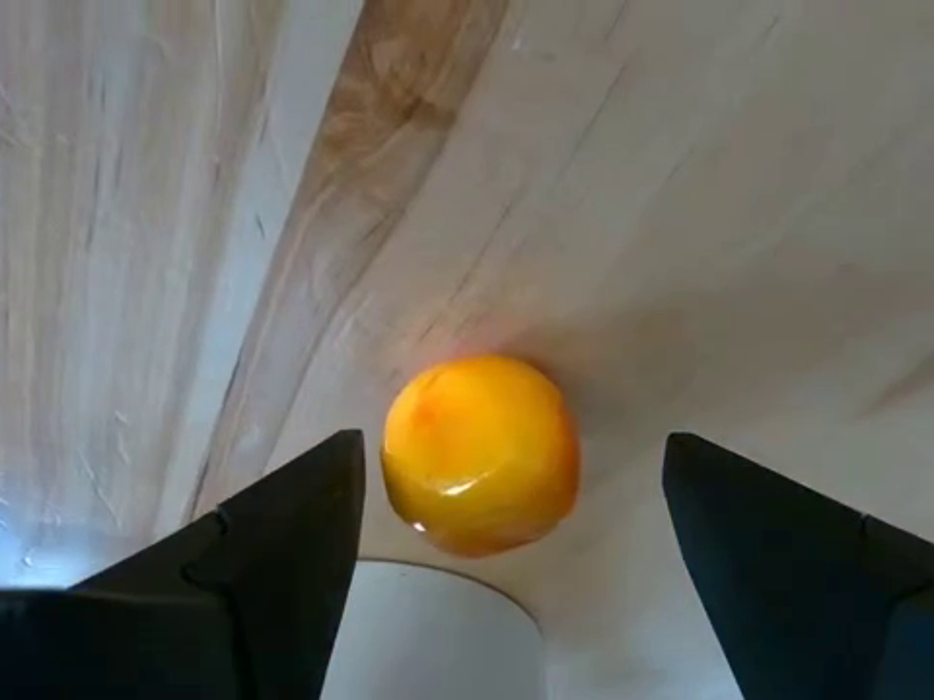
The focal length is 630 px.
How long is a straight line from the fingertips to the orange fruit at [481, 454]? 0.021 meters.
